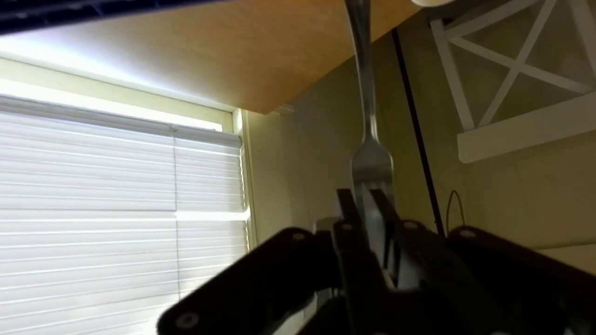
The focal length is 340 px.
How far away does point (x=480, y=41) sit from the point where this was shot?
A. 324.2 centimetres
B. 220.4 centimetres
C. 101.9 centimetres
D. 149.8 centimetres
C
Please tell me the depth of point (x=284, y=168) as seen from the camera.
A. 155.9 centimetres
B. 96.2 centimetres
B
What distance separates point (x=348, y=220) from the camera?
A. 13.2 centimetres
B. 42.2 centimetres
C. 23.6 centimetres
A
